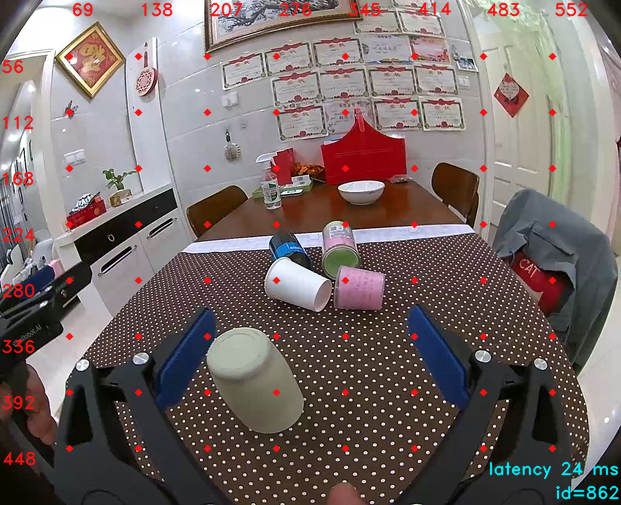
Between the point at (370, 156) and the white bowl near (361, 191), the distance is 42.2 centimeters.
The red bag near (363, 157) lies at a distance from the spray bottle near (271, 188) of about 49.7 centimeters.
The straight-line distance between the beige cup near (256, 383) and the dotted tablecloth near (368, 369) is 15.0 centimeters.
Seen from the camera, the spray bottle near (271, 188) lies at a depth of 91.3 centimeters.
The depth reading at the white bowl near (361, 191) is 78.0 centimeters.
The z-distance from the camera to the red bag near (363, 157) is 111.0 centimeters.
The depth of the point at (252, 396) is 16.7 centimeters.
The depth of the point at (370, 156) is 110.0 centimeters.
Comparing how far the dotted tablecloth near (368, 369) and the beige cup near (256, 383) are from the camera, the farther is the dotted tablecloth.
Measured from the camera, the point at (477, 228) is 138.1 centimeters away.
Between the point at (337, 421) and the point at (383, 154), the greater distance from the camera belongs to the point at (383, 154).
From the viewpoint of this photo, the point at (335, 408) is 21.4 centimeters away.
